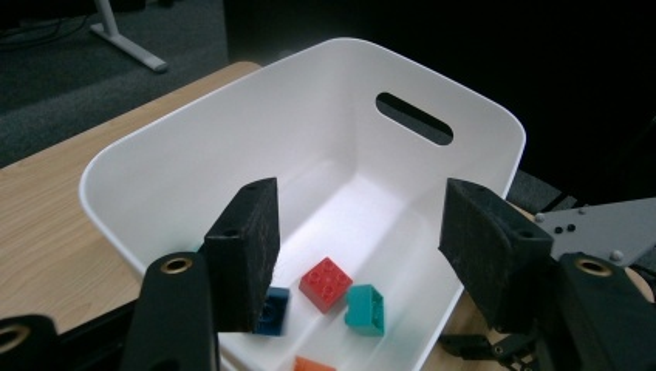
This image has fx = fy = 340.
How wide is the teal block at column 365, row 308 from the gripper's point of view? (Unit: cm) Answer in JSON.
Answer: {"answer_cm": 2.8}
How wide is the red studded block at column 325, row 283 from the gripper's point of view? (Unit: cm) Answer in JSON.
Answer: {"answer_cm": 3.3}
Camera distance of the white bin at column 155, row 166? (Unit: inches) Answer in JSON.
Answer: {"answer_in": 7.8}
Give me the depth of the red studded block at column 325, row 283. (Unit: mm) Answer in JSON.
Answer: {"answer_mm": 269}
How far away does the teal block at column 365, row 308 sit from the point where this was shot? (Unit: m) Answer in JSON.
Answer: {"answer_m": 0.254}
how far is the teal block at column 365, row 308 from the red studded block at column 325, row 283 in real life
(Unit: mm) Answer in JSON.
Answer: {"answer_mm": 37}
